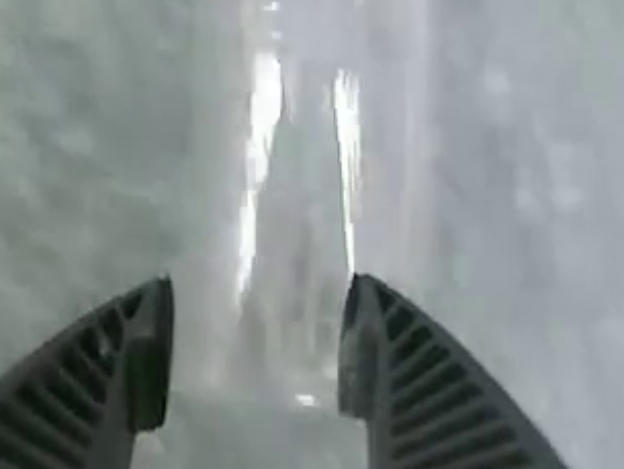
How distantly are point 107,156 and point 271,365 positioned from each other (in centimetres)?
4.7

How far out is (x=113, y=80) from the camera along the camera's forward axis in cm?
16.3

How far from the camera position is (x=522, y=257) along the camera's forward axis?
187 millimetres

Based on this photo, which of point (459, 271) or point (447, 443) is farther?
point (459, 271)

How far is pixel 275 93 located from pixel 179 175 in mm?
26

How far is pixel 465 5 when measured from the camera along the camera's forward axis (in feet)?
0.624

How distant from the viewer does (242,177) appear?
0.171 metres

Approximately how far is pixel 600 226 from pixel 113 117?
0.101m

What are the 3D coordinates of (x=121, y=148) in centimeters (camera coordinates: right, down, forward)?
(-3.4, -1.5, 16.1)

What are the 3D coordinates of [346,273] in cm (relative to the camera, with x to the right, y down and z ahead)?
(0.7, 0.7, 17.5)

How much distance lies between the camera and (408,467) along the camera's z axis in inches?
3.88

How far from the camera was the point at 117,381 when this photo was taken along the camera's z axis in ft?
0.362

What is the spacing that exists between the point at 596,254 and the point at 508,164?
26 millimetres

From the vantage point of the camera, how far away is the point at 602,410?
0.187 metres

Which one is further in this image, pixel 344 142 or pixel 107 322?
pixel 344 142

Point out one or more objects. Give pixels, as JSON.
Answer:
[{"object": "clear bottle", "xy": [318, 58]}]

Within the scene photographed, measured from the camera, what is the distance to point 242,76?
0.566ft
